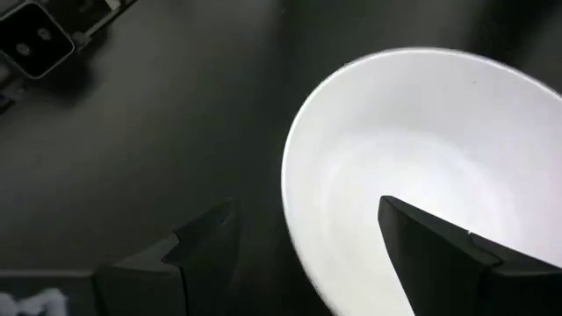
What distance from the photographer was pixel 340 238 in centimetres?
15.4

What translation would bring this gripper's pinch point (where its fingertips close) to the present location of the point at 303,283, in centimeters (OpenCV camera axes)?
(0.1, 4.7, 4.3)

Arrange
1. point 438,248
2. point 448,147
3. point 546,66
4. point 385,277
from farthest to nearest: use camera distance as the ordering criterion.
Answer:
point 546,66, point 448,147, point 385,277, point 438,248

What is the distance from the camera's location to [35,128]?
200 mm

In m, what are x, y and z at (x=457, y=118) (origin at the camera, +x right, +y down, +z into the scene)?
(0.106, -0.025, 0.169)

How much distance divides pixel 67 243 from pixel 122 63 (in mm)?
137

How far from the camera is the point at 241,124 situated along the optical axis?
0.635 ft

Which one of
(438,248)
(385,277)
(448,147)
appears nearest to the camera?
(438,248)

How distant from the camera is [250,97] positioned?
203 millimetres

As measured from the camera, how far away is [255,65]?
0.21 meters

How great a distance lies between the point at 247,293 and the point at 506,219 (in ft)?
0.47

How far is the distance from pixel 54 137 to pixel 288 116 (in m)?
0.16

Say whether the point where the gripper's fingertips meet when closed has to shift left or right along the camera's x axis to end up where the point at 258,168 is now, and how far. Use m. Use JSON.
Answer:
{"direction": "left", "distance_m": 0.025}

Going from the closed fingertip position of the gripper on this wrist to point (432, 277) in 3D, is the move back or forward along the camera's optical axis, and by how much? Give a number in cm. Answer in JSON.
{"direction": "back", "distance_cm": 3.5}

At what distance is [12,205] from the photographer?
6.96 inches

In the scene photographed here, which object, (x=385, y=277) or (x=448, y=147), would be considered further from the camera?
(x=448, y=147)

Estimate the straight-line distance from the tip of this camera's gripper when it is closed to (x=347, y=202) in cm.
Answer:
6.2

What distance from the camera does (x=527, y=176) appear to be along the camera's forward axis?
0.15m

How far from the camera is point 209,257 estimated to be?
0.236 ft

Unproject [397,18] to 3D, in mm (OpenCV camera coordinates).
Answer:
(94, -115, 229)

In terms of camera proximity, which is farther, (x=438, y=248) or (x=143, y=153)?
(x=143, y=153)

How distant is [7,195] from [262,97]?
0.580ft

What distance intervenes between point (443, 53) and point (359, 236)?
0.360 feet

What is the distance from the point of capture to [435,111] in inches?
6.80

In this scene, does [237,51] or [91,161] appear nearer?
[91,161]

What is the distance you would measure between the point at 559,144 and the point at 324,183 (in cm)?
11.6

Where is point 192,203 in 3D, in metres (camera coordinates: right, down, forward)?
(-0.054, 0.026, 0.172)
